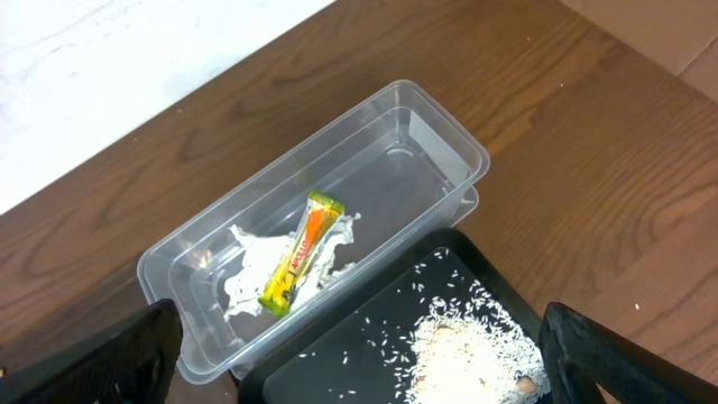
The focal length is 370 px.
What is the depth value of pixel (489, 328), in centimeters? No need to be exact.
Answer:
Roughly 37 cm from the viewpoint.
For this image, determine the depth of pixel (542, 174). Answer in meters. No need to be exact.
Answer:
0.43 m from the camera.
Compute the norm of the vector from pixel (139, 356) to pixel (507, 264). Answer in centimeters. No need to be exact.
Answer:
The distance is about 38 cm.
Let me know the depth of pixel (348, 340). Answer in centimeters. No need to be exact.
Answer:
Maybe 38 cm.
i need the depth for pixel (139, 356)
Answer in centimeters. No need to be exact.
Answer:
Roughly 8 cm from the viewpoint.
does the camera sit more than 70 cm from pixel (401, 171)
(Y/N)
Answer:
N
